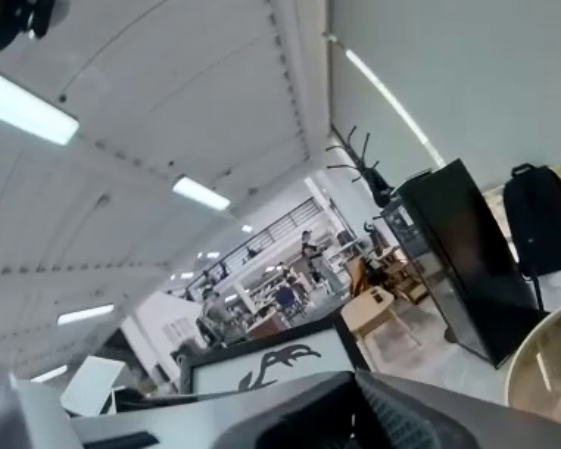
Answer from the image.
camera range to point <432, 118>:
4.1 ft
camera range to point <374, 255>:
10.1 ft
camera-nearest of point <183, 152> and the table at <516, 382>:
the table at <516, 382>
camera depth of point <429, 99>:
3.9 ft
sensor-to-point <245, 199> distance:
15.5 ft
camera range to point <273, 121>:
10.7 ft
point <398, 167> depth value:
6.7 ft
